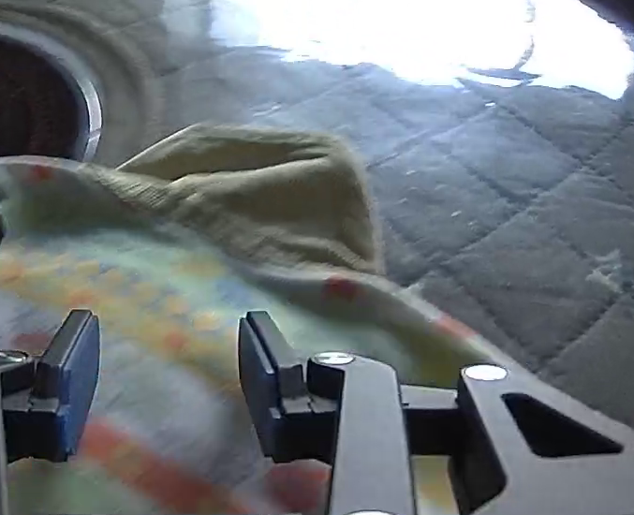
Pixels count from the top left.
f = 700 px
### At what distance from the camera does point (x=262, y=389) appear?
Its depth is about 11.8 centimeters.

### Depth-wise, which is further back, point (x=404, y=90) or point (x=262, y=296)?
Point (x=404, y=90) is the more distant one.

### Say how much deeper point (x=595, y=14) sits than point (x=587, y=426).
I'd say 34.3 centimeters.

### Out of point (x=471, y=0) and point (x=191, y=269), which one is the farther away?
Point (x=471, y=0) lies farther out.

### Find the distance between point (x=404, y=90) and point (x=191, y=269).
The distance is about 17.2 centimeters.

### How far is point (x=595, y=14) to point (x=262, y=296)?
Somewhere around 35.1 centimeters.

